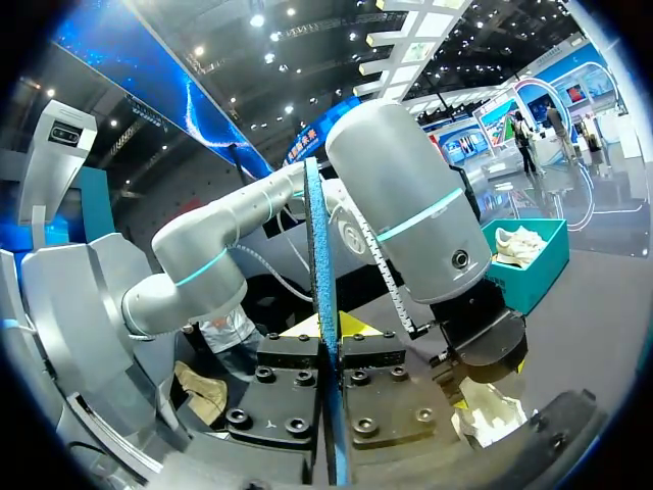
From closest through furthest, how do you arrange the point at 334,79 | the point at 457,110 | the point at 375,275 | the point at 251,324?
the point at 251,324, the point at 375,275, the point at 334,79, the point at 457,110

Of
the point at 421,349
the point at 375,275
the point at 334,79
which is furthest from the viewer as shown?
the point at 334,79

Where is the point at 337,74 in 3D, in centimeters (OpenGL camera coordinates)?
(18.3, 472.8, -507.5)

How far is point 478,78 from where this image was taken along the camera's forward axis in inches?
193.64

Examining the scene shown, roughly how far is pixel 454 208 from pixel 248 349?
5.070 ft

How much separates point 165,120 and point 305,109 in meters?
4.36

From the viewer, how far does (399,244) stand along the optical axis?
16.7 cm

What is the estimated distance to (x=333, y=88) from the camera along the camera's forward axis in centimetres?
562.7

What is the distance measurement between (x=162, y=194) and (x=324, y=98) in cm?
619.3

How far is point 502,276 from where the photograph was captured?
430mm

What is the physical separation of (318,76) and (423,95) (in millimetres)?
3684

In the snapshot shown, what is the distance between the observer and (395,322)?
2.344 feet

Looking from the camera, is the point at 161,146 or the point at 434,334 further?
the point at 161,146

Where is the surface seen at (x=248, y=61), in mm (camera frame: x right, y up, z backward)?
(-2047, 4299, -3789)

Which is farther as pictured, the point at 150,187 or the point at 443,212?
the point at 150,187

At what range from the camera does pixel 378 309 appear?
34.20 inches

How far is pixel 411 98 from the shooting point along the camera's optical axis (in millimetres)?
5981

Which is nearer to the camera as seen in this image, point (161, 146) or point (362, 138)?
point (362, 138)

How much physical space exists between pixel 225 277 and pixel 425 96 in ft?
26.86

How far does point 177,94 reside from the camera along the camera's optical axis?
343.6 cm

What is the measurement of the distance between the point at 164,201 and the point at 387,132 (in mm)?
7743

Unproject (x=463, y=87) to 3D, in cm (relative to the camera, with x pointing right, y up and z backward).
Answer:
(492.4, 548.1, -547.9)

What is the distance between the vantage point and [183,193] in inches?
223.21
